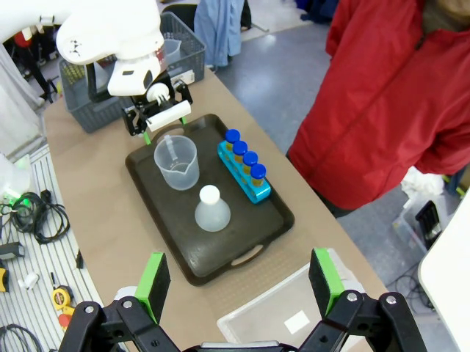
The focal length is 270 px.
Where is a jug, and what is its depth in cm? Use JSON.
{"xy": [177, 161], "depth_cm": 66.5}
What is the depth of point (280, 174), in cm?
69.0
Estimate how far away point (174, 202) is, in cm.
64.7
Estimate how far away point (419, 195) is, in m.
1.540
